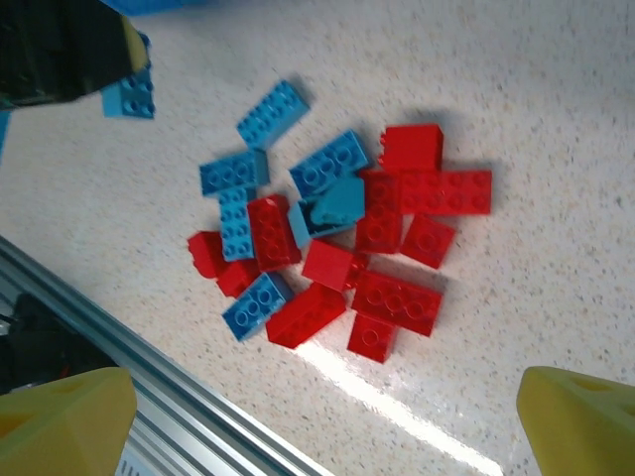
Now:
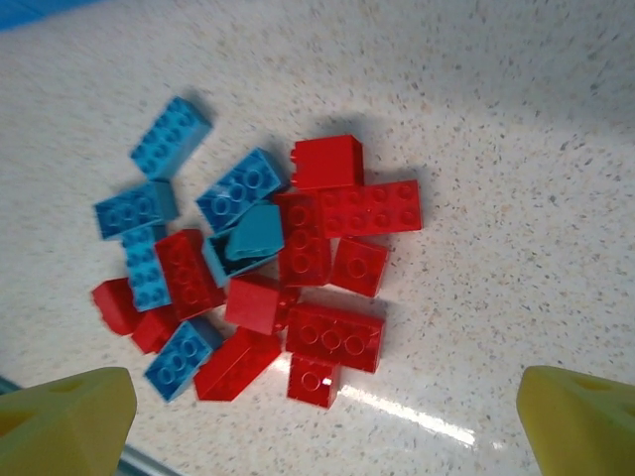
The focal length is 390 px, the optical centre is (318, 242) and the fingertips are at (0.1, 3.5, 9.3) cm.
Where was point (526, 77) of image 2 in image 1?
[607, 87]
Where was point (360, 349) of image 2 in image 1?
[419, 314]
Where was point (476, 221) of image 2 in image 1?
[542, 214]
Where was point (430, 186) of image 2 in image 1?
[501, 179]
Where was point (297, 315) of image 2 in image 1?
[366, 278]
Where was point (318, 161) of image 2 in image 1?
[404, 146]
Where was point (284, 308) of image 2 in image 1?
[355, 271]
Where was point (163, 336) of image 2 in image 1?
[244, 283]
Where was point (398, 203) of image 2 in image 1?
[471, 189]
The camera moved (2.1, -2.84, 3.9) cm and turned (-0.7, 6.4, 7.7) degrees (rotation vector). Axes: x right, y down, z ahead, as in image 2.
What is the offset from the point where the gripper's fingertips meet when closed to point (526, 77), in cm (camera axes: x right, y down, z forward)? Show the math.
In image 1: (607, 87)
Lens distortion: small
Corrected for the turn = (607, 87) rotated by (0.7, -6.4, -7.7) degrees = (524, 60)
Shift in y = 60 - 77 = -17 px
Pixels from centre = 60 - 242 = -182 px
Depth = (focal length * move down - pixels from centre * move ahead) / shift = (390 * (-2.84) - (-182) * 3.9) / (-17) = (-1107.6 - (-709.8)) / (-17) = -397.8 / (-17) = 23.4 cm
Right of the camera: about 12.6 cm
Down from the camera: about -10.0 cm
Offset = (right, down, depth) - fingertips = (12.6, -10.0, 23.4) - (0.1, 3.5, 9.3) = (12.5, -13.5, 14.1) cm
If I closed now, would that point be between the fingertips? no
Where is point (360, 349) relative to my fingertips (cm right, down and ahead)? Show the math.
In image 1: (419, 314)
Lens distortion: small
Corrected for the turn = (419, 314) rotated by (0.7, -6.4, -7.7) degrees = (382, 297)
Shift in y = 297 - 349 = -52 px
Pixels from centre = 297 - 242 = 55 px
Depth = (focal length * move down - pixels from centre * move ahead) / shift = (390 * (-2.84) - 55 * 3.9) / (-52) = (-1107.6 - 214.5) / (-52) = -1322.1 / (-52) = 25.4 cm
Right of the camera = (x - centre x) * depth / focal length = (360 - 318) * 25.4 / 390 = 2.7 cm
Down from the camera = (y - centre y) * depth / focal length = (349 - 242) * 25.4 / 390 = 7.0 cm
Offset = (right, down, depth) - fingertips = (2.7, 7.0, 25.4) - (0.1, 3.5, 9.3) = (2.6, 3.5, 16.1) cm
If I closed now, would that point be between the fingertips? no
